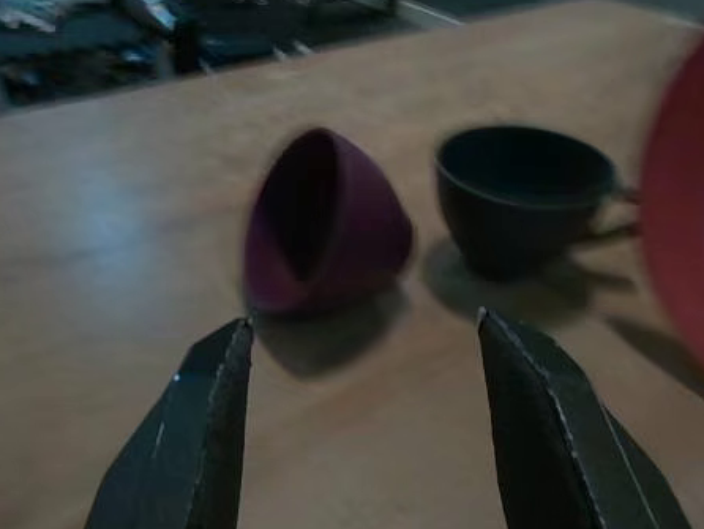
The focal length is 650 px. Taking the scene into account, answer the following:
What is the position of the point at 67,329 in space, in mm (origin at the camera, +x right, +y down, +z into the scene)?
(-138, 31, 306)

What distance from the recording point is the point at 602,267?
360 millimetres

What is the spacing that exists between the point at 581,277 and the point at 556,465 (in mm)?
295

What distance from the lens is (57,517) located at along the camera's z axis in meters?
0.226

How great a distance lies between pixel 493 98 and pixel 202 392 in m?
0.517

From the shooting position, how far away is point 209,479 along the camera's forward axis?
72mm

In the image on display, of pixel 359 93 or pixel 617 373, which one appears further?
pixel 359 93

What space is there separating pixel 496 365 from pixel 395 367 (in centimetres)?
19.6

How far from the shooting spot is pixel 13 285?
0.332 m

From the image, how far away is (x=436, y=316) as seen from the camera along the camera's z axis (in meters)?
0.324

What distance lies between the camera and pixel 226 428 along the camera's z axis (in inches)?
3.23

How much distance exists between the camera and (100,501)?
0.226 ft

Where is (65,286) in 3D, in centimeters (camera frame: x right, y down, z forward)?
(-15.1, 1.1, 33.2)

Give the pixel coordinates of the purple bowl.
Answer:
(324, 218)

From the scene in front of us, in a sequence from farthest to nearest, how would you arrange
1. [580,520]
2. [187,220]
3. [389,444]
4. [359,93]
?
[359,93]
[187,220]
[389,444]
[580,520]

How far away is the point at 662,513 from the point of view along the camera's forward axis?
2.74 inches

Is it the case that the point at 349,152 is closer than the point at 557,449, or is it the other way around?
the point at 557,449

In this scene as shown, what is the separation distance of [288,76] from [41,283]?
13.20 inches
